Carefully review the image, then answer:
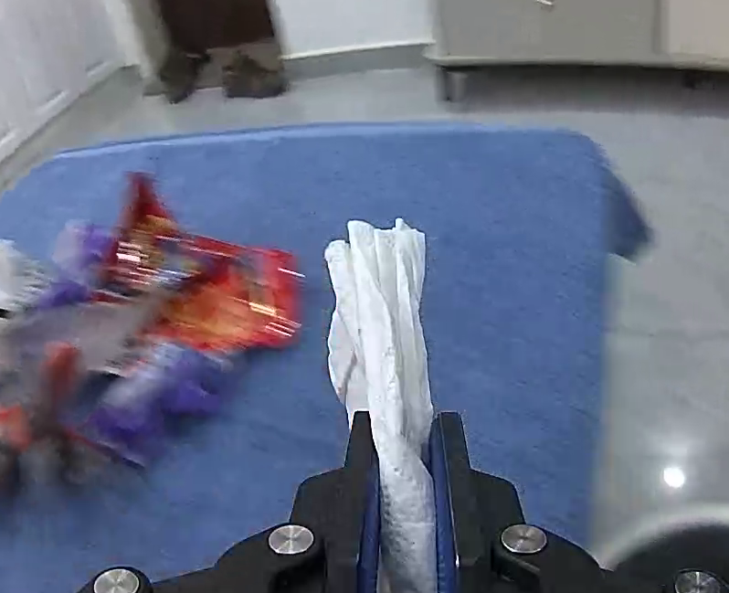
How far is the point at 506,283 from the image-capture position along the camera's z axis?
0.922 ft

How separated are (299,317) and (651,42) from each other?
4.597 feet

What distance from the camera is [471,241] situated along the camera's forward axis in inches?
12.22

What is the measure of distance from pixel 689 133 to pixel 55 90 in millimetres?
2533

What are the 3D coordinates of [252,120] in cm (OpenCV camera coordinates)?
(-37.7, -58.1, 178.7)

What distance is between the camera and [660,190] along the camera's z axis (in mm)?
1052

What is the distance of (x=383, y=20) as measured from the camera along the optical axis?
5.656ft

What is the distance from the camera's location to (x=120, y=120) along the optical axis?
220.2cm

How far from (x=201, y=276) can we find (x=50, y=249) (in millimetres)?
210

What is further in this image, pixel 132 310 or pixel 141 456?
pixel 132 310

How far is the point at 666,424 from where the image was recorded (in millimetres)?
675

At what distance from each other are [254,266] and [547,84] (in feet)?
4.807

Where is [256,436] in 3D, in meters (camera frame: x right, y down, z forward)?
(-0.049, 0.062, 0.243)

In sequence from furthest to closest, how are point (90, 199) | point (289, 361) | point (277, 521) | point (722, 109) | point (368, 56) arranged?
point (368, 56) > point (722, 109) > point (90, 199) > point (289, 361) > point (277, 521)

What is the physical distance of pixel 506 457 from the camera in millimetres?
209

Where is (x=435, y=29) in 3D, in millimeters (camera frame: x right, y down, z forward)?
(182, -720, 1397)

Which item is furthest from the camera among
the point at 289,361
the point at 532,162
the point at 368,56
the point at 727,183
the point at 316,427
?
the point at 368,56

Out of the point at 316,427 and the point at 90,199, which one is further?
the point at 90,199

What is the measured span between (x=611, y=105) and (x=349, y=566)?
1.540m

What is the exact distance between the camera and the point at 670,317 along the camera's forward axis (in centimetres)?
80.7

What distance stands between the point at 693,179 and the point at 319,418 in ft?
3.720

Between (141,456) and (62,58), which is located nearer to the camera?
(141,456)

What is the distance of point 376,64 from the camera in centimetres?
182.9
